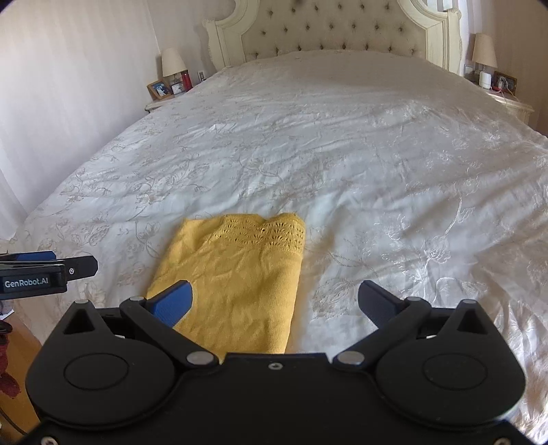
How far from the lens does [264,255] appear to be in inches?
13.07

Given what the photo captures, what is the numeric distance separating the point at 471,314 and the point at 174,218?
1.585ft

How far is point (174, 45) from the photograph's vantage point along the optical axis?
1.693 metres

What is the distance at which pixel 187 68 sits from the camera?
167.0cm

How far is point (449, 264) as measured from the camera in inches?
11.66

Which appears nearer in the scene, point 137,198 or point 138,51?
point 137,198

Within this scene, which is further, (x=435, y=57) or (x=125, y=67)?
(x=125, y=67)

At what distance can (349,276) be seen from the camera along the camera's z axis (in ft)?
1.019

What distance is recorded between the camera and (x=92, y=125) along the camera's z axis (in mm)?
1313

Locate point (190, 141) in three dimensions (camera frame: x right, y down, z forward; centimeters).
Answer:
(-27.2, -25.7, 74.7)

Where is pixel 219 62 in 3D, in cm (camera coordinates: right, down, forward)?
(-44.9, -126.1, 168.8)

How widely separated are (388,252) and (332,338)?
14.7 cm

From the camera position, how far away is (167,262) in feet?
1.162

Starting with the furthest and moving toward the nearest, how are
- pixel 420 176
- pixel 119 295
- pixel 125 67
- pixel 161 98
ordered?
1. pixel 161 98
2. pixel 125 67
3. pixel 420 176
4. pixel 119 295

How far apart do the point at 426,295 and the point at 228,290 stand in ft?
0.823

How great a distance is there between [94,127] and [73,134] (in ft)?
0.625

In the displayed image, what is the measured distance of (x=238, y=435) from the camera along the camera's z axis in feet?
0.111

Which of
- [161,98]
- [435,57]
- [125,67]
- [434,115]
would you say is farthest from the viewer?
[161,98]

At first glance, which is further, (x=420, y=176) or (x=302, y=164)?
(x=302, y=164)

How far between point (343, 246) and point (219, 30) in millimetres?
1950

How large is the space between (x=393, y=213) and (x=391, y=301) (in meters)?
0.337

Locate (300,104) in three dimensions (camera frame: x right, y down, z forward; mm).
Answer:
(90, -440, 874)

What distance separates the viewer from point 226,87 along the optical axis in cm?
126.6
